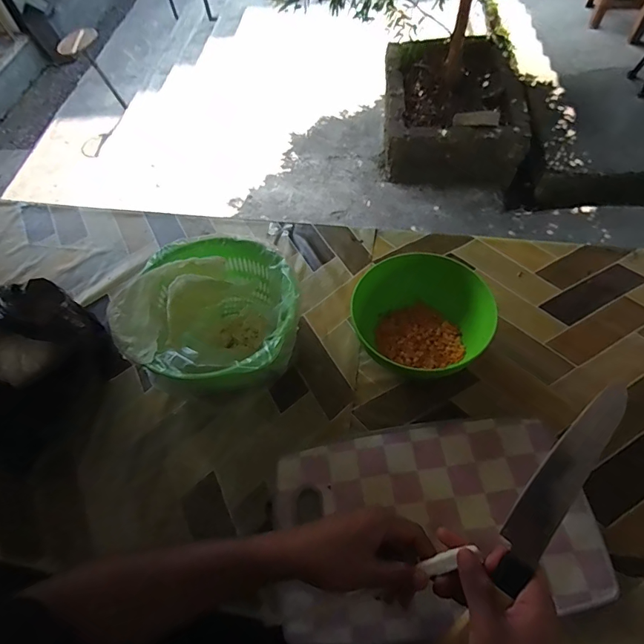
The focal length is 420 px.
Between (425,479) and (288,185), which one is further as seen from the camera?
(288,185)

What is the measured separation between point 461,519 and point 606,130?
2.587 m

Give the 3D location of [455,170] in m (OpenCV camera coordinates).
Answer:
(0.686, -0.778, 2.146)

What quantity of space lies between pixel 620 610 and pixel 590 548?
0.195 ft

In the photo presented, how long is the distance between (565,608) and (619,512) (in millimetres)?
134

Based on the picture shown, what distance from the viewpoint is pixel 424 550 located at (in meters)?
0.388

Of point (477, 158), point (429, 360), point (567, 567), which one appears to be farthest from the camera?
point (477, 158)

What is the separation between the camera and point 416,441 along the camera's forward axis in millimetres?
534

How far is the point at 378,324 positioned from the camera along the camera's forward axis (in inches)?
24.51

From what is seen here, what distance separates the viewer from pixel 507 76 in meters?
2.187

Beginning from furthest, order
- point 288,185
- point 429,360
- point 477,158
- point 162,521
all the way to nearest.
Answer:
1. point 288,185
2. point 477,158
3. point 429,360
4. point 162,521

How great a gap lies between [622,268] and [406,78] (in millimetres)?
2049

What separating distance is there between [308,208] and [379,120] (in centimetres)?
84.9

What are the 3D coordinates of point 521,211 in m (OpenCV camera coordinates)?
(1.017, -0.560, 2.130)

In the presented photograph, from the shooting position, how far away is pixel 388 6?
7.237 feet

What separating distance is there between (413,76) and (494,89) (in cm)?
43.5

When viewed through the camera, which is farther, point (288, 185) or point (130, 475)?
point (288, 185)

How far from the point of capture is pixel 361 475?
0.516m

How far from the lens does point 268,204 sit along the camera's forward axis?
223.4cm

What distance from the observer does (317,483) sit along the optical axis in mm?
517

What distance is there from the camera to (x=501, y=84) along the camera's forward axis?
2.173 metres

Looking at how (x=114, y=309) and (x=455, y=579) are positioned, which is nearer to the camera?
(x=455, y=579)

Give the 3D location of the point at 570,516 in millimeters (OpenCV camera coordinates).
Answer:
(279, 218, 468)
